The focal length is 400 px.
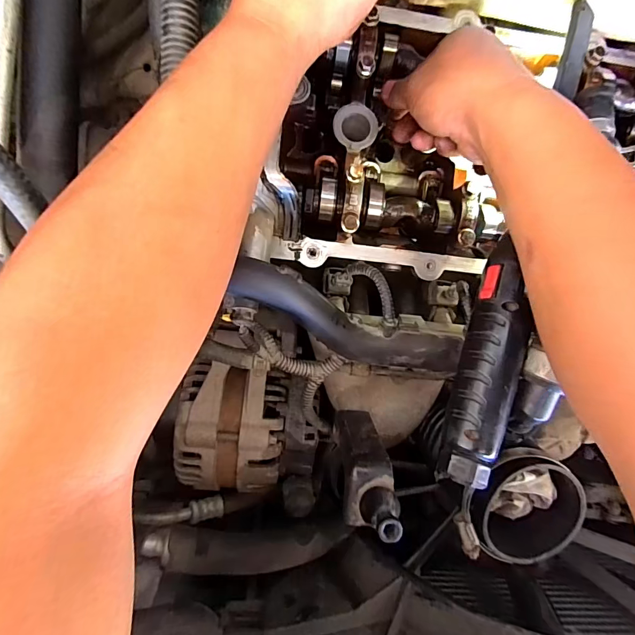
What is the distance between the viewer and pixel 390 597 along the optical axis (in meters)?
0.367

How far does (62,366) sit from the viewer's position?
0.140 m

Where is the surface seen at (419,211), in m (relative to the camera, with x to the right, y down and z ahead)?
(0.081, -0.084, 0.314)

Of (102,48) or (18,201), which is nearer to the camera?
(18,201)

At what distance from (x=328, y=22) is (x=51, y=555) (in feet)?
0.805

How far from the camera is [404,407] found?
0.340m

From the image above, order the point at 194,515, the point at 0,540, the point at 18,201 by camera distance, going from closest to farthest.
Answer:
the point at 0,540
the point at 18,201
the point at 194,515

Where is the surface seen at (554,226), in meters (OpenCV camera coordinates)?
(0.116, -0.045, 0.195)

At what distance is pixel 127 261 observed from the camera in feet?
0.498

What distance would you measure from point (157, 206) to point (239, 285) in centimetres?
8.3

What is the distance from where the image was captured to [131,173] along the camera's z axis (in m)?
0.158

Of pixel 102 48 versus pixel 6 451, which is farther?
pixel 102 48

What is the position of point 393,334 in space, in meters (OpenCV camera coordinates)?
(0.053, 0.012, 0.279)

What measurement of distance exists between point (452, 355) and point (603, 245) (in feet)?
0.414

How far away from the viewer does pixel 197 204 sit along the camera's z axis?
167 millimetres

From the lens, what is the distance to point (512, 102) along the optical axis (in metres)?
0.211

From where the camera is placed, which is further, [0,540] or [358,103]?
[358,103]

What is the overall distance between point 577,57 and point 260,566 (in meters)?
0.493

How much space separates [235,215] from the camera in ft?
0.604

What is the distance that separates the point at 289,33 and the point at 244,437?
11.18 inches

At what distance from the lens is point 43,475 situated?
0.139 m

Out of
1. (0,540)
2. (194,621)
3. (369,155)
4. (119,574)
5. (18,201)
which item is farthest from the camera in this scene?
(369,155)

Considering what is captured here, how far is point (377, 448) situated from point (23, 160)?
26.6 cm
